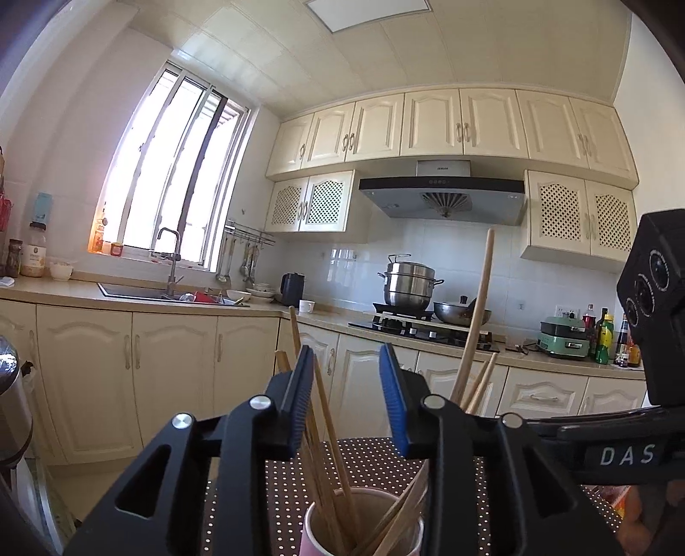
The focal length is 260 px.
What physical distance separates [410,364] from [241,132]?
2.142 metres

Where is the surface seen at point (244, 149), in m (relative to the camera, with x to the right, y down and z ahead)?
(-0.800, -1.093, 1.797)

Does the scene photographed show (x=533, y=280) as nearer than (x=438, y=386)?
No

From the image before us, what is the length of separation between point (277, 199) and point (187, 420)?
222.6 centimetres

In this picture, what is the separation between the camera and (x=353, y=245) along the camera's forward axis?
2.022 m

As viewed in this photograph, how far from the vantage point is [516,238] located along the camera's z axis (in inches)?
54.88

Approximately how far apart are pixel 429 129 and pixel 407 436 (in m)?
1.647

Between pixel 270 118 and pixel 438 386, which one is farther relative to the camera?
pixel 270 118

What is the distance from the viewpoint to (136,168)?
1149 millimetres

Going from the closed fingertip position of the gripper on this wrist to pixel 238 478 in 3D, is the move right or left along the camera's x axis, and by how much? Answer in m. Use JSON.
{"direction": "left", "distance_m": 0.024}

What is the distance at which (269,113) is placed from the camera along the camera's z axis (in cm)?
190.9

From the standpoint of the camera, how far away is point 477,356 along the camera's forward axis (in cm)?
97.2

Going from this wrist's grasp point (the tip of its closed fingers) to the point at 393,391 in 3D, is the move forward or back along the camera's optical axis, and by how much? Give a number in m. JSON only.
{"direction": "back", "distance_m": 0.040}

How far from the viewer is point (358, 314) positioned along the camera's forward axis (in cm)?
185.0

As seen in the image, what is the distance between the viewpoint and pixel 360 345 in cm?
124.4

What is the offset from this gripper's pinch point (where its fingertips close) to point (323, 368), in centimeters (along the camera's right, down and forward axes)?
(-10.8, 39.7, 120.3)

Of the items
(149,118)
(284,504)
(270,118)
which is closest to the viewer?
(284,504)

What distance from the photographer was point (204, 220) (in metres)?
1.755

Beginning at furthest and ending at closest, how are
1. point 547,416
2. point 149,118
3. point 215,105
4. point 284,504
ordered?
point 215,105 > point 149,118 > point 547,416 > point 284,504

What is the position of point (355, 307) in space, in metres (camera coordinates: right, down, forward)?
(0.085, 0.160, 1.958)

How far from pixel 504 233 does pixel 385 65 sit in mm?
1327

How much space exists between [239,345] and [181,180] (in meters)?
1.248

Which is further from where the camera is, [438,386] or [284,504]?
[438,386]

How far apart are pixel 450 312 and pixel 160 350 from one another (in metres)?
1.332

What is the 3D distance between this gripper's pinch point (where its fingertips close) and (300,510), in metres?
0.242

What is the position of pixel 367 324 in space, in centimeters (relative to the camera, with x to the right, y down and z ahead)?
(12.4, 21.2, 143.8)

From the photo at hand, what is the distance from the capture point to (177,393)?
3.067 feet
